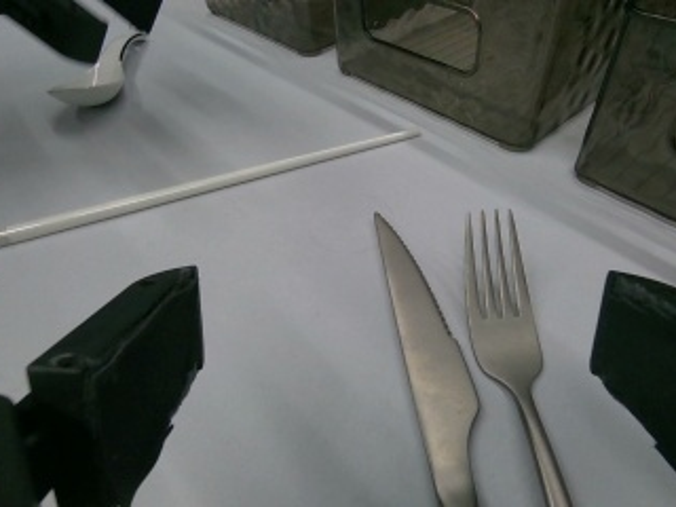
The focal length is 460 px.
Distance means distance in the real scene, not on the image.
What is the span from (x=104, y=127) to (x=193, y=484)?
0.784 ft

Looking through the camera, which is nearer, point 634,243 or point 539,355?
point 539,355

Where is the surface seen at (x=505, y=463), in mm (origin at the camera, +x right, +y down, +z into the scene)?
(50, 62, 134)

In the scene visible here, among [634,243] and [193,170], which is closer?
[634,243]

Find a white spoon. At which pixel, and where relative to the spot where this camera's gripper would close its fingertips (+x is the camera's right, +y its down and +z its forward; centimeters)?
[100,79], offset (-17.6, -12.7, 20.8)

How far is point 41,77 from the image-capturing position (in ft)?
1.169

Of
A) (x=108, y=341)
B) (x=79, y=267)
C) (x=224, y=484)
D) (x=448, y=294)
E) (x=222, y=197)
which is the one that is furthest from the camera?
(x=222, y=197)

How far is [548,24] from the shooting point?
18.9 centimetres

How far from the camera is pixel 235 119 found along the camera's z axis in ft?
0.934

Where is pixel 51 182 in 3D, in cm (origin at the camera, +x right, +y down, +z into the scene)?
(-15.9, -4.0, 25.9)

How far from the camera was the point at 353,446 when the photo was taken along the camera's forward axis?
143 mm

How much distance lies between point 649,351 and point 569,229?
133 millimetres

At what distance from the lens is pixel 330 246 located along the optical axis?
20.3cm

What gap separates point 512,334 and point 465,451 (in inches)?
1.80

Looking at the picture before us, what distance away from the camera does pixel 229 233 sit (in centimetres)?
21.6

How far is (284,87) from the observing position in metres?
0.304

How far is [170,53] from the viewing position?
1.184ft

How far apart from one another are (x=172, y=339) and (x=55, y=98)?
327 mm
